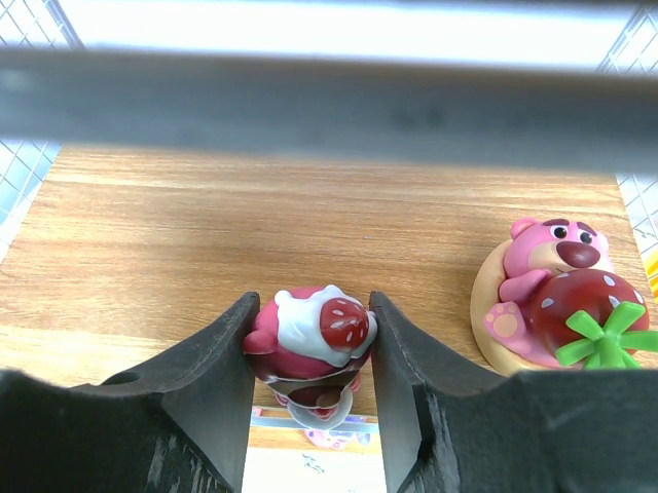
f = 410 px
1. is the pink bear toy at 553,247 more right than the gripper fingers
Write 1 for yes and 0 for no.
1
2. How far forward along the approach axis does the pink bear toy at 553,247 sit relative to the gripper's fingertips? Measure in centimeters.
0.9 cm
